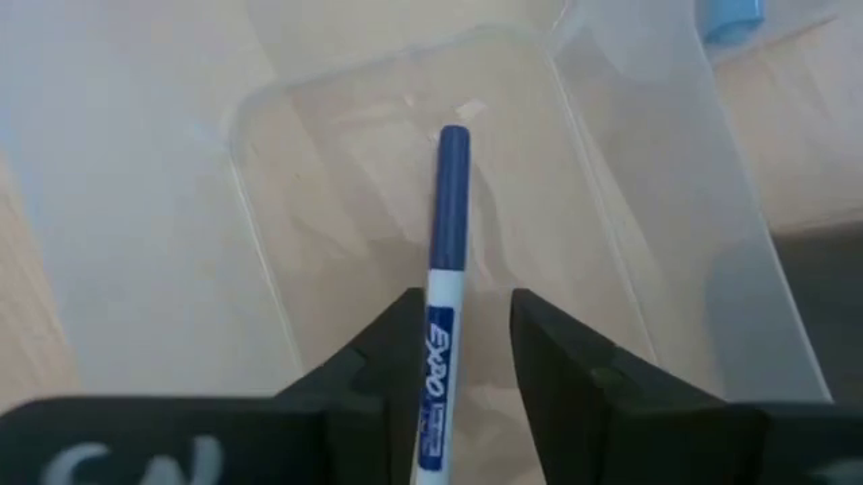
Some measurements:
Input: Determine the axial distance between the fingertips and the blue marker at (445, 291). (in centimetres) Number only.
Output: 3.2
